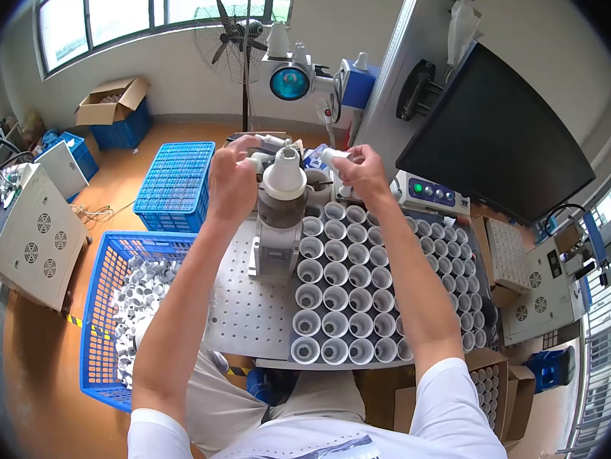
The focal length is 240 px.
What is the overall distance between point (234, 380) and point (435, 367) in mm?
1199

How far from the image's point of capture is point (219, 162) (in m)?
0.235

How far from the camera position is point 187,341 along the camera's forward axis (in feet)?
0.744

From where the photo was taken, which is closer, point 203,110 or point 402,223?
point 402,223

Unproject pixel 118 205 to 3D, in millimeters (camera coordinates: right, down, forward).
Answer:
(-1522, -216, 1461)

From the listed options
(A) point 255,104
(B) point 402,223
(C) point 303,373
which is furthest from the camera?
(A) point 255,104

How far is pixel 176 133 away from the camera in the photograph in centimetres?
210.3

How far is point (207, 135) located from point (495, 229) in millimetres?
2834

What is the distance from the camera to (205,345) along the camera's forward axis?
0.420 meters

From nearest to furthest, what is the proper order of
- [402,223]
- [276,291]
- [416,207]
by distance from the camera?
[402,223]
[276,291]
[416,207]

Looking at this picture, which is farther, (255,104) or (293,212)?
(255,104)

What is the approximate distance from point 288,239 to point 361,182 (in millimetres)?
160

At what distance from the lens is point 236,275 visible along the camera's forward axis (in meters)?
0.515

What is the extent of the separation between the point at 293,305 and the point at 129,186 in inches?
76.12

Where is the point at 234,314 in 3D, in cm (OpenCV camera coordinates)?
(-15.3, 18.1, 46.6)

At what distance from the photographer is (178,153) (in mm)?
1353

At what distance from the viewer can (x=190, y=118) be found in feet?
6.757

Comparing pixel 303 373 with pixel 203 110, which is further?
pixel 203 110

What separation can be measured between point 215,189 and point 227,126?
7.308ft

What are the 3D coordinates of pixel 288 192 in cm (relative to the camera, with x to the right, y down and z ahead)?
(-2.3, -5.0, 31.8)

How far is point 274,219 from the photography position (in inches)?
14.45

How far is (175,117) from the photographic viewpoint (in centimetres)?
205.9

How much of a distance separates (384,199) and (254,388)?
81.9 centimetres
